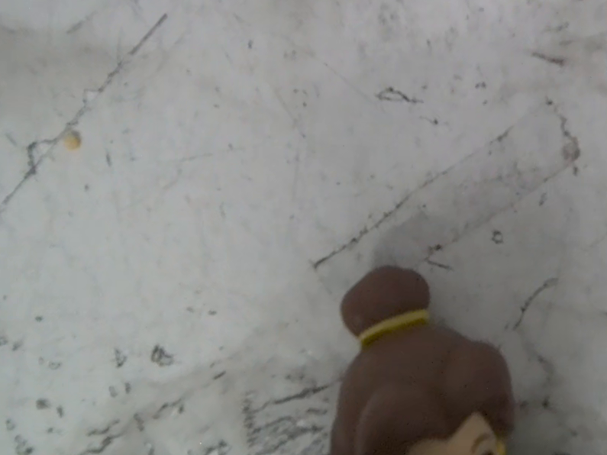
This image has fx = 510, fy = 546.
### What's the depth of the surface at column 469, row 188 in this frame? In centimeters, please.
9.9 cm.

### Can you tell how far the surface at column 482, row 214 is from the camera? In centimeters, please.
9.9 cm.

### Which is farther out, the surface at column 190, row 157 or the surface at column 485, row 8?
The surface at column 190, row 157.

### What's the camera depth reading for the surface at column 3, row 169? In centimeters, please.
13.4 cm.

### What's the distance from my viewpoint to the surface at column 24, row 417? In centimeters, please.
13.9 cm.

